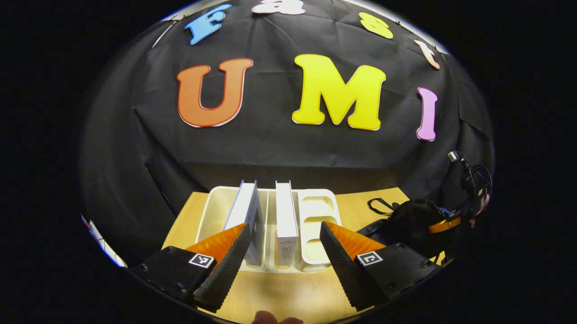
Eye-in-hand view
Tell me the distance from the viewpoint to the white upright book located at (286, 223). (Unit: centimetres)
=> ~19.9cm.
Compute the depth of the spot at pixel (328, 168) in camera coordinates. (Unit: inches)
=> ~20.6in.
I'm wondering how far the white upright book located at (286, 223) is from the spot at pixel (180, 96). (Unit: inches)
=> ~23.1in.
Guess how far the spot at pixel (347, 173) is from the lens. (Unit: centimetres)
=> ~54.1cm.
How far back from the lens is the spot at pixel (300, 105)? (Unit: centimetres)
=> ~42.9cm.
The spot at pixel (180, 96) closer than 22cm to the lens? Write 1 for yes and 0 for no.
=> 0
